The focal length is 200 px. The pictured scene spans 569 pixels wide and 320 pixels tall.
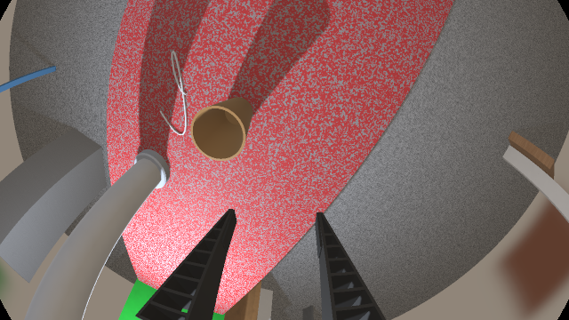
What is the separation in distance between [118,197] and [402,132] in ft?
4.059

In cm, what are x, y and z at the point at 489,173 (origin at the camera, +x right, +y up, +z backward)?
(189.3, -12.7, -110.8)

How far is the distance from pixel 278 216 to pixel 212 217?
0.158 m

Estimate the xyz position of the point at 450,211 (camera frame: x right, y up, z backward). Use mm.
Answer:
(1518, -468, -1312)

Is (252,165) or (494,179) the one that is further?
(494,179)

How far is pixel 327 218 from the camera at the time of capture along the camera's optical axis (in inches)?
52.34

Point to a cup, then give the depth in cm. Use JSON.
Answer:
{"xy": [222, 129], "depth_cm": 28.5}

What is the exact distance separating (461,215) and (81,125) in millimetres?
3630

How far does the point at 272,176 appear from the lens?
364mm

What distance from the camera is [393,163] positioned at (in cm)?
109.7

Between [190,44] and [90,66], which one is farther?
[90,66]

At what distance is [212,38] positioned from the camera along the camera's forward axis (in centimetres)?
24.7

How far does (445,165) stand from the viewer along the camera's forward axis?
1.089 m

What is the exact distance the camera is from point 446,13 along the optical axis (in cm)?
19.1

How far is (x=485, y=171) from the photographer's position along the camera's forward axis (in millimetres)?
1096

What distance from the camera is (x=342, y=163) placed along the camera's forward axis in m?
0.345

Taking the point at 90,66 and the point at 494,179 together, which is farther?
the point at 494,179

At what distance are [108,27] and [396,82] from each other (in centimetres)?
156.0
